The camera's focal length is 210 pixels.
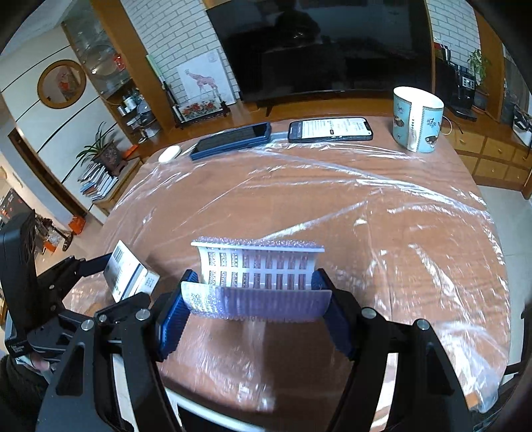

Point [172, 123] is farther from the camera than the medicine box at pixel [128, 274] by 55.7 inches.
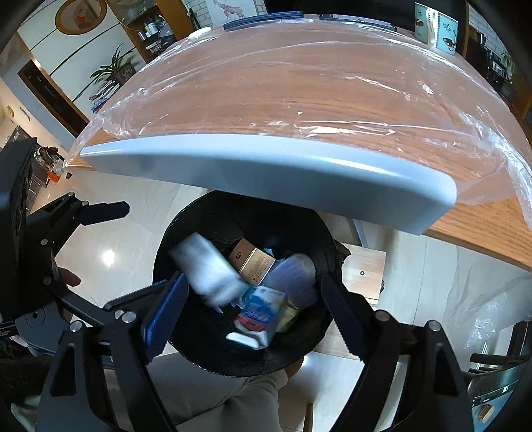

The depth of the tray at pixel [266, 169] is 3.2 inches.
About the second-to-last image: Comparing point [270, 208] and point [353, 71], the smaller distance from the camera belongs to point [270, 208].
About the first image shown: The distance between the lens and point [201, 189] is 12.6 inches.
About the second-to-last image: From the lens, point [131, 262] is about 6.7 inches away.
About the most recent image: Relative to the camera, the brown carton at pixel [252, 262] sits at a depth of 12.7 inches.
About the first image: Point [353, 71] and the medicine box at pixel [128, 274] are 51.6 inches apart.
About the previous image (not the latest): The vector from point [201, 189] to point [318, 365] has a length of 11.4 inches.
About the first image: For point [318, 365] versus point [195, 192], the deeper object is point [195, 192].
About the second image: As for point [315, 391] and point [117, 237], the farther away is point [117, 237].
